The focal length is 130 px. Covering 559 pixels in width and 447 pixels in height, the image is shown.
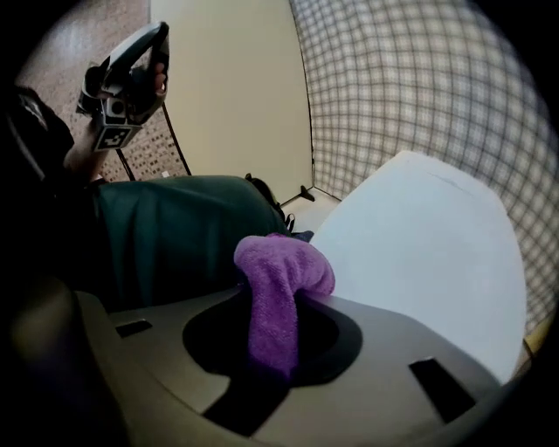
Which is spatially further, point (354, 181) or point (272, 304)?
point (354, 181)

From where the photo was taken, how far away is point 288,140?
0.805 metres

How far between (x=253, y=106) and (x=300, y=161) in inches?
19.40

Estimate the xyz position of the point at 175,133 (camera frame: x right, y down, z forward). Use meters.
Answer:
(-0.464, -0.403, 0.435)

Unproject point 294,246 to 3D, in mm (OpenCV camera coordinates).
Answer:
(13, 19, 104)

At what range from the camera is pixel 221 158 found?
620 millimetres

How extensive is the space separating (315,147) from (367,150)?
1.392ft

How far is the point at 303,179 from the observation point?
1039 millimetres

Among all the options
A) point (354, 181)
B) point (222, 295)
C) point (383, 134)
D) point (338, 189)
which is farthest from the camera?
point (338, 189)

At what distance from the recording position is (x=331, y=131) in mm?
718

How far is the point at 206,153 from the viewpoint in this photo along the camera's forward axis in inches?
22.11

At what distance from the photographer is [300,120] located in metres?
0.772

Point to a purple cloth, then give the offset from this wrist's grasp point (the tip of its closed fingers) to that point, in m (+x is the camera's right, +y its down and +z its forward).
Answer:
[284, 262], offset (0.011, -0.024, -0.014)

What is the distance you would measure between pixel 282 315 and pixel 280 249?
0.158 feet

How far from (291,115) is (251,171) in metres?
0.465

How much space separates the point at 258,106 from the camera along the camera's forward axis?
1.938 feet

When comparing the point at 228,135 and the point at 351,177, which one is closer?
the point at 228,135

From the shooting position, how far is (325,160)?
2.921 feet
